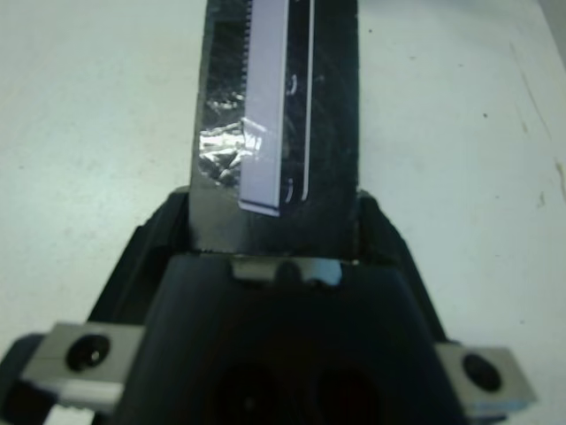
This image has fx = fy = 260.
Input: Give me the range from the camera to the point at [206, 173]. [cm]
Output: 9.4 cm
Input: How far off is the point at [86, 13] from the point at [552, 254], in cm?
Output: 28.9 cm
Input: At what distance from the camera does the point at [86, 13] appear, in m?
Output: 0.130 m
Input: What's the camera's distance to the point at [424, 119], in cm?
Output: 15.5 cm
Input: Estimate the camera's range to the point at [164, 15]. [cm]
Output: 13.9 cm
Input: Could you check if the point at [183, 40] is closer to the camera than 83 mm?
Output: no
